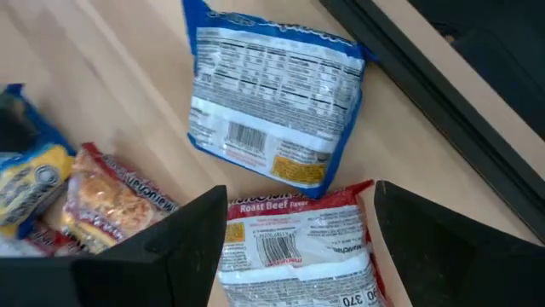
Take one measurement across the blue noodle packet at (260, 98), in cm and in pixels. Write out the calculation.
Actual size ≈ 12.1 cm
Endpoints: (194, 80), (353, 124)
Size in pixels = √((353 − 194)² + (124 − 80)²) = 165 px
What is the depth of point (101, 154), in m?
0.27
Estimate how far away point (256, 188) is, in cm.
23.1
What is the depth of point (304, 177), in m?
0.18
